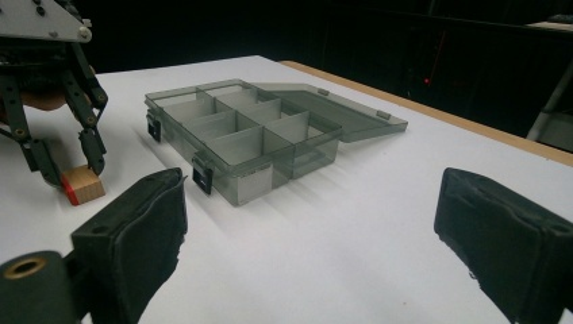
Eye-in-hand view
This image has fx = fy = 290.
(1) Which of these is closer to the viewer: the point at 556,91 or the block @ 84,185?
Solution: block @ 84,185
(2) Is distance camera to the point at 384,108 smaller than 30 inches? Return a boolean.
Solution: true
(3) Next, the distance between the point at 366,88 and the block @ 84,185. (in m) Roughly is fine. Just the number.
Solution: 0.50
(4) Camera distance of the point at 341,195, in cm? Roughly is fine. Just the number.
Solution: 26
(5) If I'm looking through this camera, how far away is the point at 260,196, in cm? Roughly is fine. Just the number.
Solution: 25
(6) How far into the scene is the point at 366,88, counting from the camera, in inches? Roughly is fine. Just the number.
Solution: 23
